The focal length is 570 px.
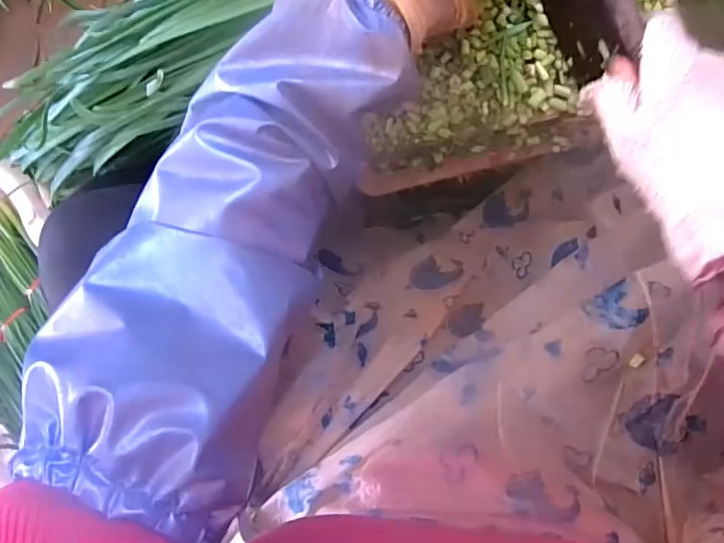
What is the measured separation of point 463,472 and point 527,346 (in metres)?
0.11

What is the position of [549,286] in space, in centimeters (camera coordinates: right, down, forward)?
(13.3, 1.2, 38.9)

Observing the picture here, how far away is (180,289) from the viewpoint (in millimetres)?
232

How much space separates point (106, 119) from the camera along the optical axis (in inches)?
15.03

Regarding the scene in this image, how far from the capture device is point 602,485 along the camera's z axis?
1.150ft

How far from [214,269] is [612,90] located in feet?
0.69

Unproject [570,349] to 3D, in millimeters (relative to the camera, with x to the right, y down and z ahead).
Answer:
(140, 56, 364)

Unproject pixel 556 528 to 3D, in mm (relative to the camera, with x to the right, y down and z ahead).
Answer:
(108, 157, 298)

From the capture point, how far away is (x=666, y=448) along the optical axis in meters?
0.32

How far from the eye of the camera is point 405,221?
702 millimetres

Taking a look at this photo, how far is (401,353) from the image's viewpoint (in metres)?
0.46

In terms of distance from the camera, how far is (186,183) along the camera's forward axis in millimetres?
260

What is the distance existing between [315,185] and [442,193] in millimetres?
474

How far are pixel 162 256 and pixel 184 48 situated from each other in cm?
19.4

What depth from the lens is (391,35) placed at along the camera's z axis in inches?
10.37

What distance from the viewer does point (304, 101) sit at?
0.26 meters
